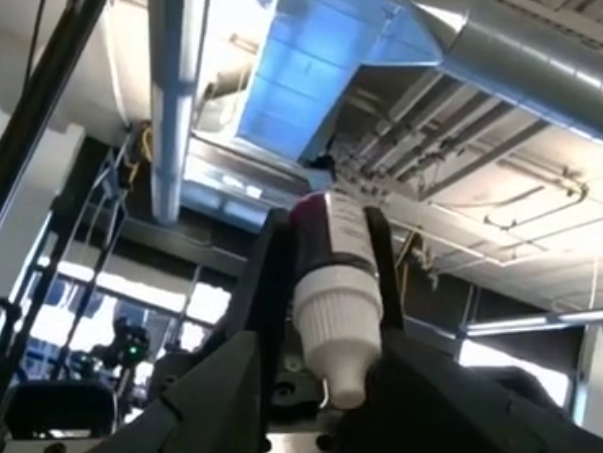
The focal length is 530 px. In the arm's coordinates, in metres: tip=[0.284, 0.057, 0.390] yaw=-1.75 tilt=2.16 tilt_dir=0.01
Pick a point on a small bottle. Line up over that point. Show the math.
Small bottle: pixel (339, 309)
Where the gripper would land: (330, 358)
Gap right in the image ≈ -0.001 m
Gap up in the image ≈ -0.010 m (measured parallel to the ground, though from here the point appears above the landing spot)
Image right, in the arm's axes = (cos(yaw), sin(yaw)) = (cos(-1.75), sin(-1.75)) = (-0.178, -0.984)
Image up, in the arm's axes = (-sin(yaw), cos(yaw)) = (0.984, -0.178)
Move = gap right × image right + gap up × image up = -0.001 × (-0.178, -0.984) + (-0.010) × (0.984, -0.178) = (-0.010, 0.003) m
Goal = tip + move = (0.284, 0.057) + (-0.010, 0.003) = (0.274, 0.060) m
Distance to move = √((-0.010)² + 0.003²) = 0.010 m
Lined up before the move (within 0.02 m)? 0.010 < 0.02, so yes
